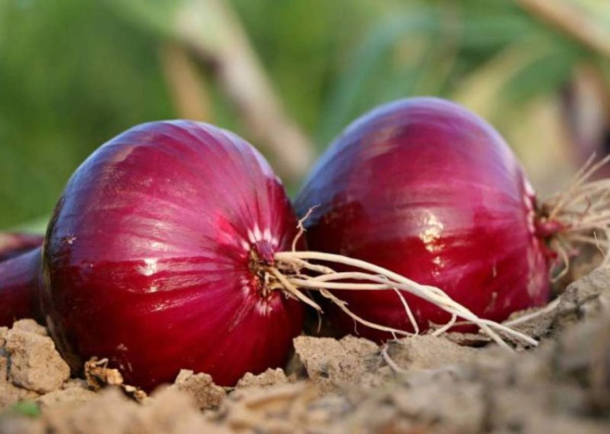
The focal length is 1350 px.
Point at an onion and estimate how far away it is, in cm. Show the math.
Pixel: (439, 217)
Opposite edges: (300, 192), (590, 241)
Size in pixels = √((590 − 300)² + (241 − 192)²) = 294 px
Real size ≈ 8.5 cm
Depth = focal length × real size ÷ size in pixels = 1350 × 8.5 ÷ 294 = 39.0 cm
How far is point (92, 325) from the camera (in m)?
0.35
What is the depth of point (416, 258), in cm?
37.7
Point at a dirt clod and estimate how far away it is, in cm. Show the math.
Pixel: (34, 362)
Opposite edges: (7, 333), (58, 386)
Size in pixels = √((58 − 7)² + (386 − 333)²) = 74 px
Real size ≈ 2.0 cm
Depth = focal length × real size ÷ size in pixels = 1350 × 2.0 ÷ 74 = 36.5 cm
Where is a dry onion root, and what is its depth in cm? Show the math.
Pixel: (367, 280)
Opposite edges: (252, 258), (536, 341)
Size in pixels = √((536 − 252)² + (341 − 258)²) = 296 px
Real size ≈ 8.0 cm
Depth = focal length × real size ÷ size in pixels = 1350 × 8.0 ÷ 296 = 36.5 cm
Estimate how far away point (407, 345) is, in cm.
33.8
